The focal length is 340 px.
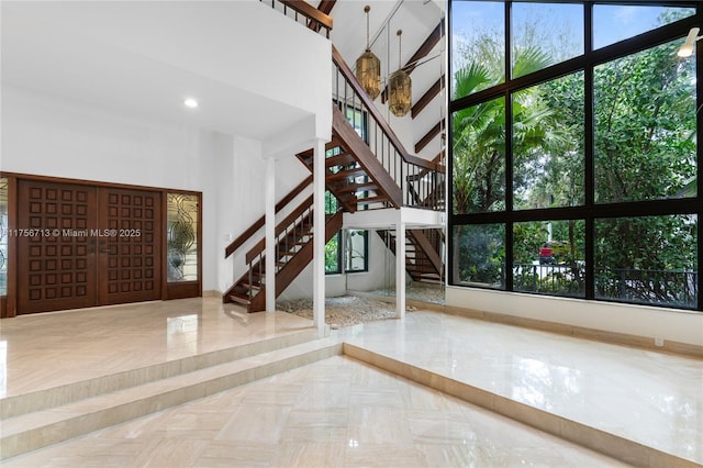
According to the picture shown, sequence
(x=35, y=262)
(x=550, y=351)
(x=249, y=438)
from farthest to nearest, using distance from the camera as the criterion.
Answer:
(x=35, y=262) > (x=550, y=351) > (x=249, y=438)

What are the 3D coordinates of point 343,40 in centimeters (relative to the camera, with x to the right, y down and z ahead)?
(-17, -406, 713)

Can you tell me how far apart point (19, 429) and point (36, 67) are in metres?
3.11

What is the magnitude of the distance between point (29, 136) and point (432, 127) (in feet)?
28.3

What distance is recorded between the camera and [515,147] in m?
5.50

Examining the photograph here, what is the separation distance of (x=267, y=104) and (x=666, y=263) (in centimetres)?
517

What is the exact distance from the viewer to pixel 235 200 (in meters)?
6.16

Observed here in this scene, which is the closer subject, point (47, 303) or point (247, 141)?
point (47, 303)

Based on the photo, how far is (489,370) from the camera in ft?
11.1

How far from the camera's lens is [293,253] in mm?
5777

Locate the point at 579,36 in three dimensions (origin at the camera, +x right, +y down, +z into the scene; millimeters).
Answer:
(3266, -2825, 4875)

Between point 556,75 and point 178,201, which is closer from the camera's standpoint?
point 556,75

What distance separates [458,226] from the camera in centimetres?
615

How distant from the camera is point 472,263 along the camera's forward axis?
235 inches

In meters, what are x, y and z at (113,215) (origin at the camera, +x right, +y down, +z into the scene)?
(-3.82, -0.29, 5.46)

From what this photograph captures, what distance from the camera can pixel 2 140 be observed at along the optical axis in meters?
4.45

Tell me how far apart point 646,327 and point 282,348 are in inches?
174

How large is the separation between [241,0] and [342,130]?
1781mm

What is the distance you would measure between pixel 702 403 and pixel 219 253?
6635 mm

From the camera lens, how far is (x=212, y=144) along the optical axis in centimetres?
652

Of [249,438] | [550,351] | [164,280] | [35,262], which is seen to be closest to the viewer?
[249,438]

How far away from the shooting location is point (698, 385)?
3049mm

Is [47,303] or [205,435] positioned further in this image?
[47,303]
